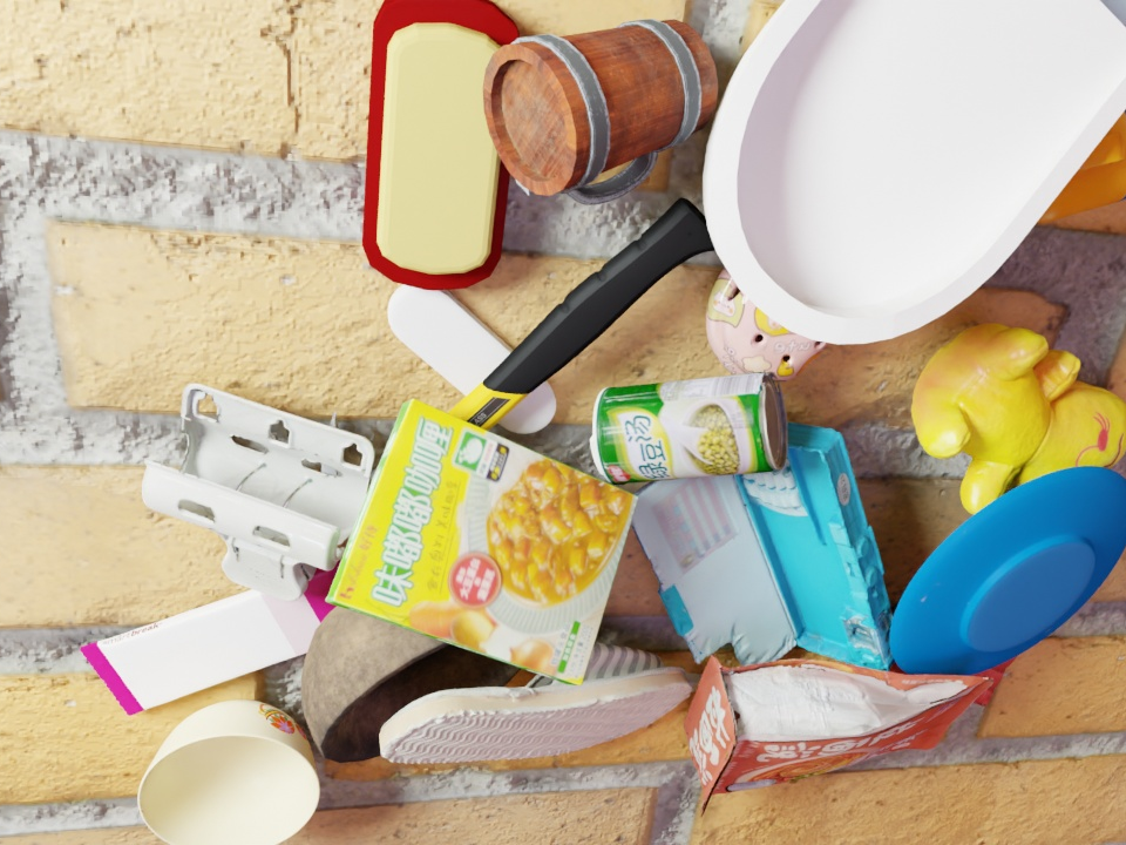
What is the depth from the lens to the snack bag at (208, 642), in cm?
76.7
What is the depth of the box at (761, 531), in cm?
81.9
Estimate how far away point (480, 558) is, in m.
0.668
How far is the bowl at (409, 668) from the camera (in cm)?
74.5
